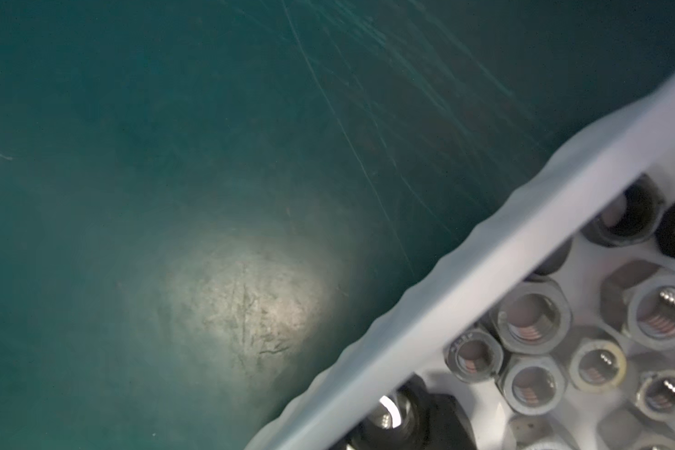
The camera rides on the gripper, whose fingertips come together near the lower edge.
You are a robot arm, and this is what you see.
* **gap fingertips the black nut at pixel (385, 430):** 0.3 in
